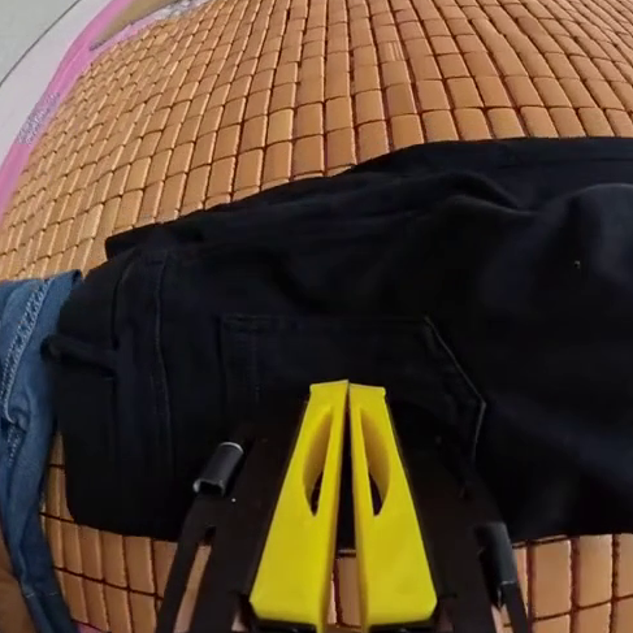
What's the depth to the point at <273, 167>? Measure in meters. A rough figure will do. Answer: 0.35m.
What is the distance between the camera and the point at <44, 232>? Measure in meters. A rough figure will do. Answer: 0.46m.
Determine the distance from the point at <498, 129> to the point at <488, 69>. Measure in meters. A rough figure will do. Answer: 0.11m.
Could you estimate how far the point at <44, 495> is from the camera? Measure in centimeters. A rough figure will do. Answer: 29cm.
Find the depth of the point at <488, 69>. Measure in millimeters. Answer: 331mm.
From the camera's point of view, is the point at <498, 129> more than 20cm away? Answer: Yes.
